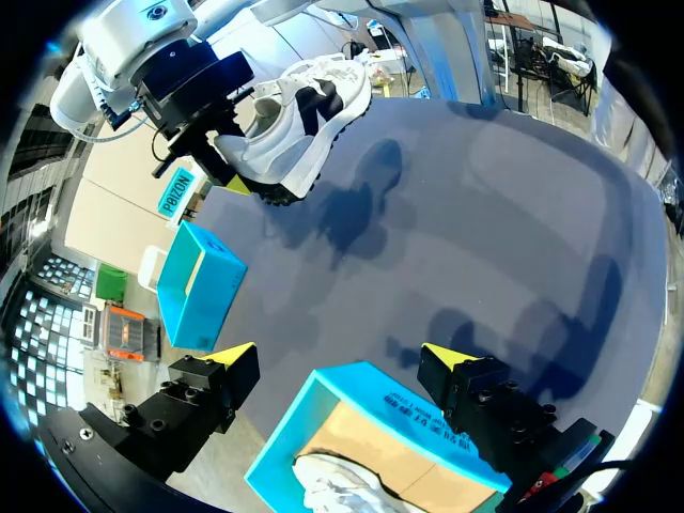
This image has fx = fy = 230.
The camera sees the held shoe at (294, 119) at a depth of 21.4 cm.
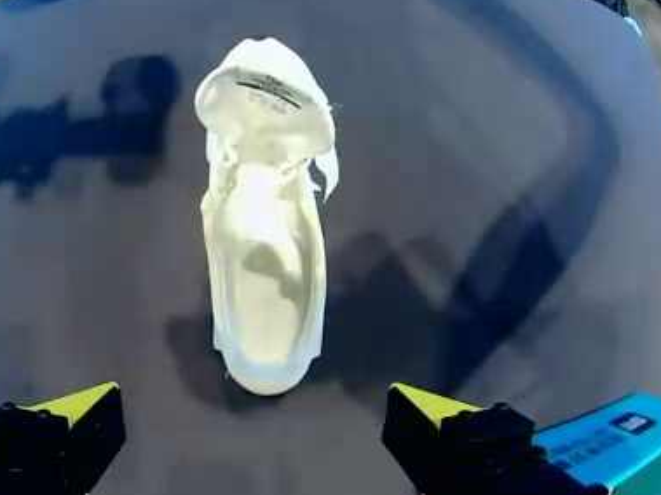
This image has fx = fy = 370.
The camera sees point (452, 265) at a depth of 34.2 cm.
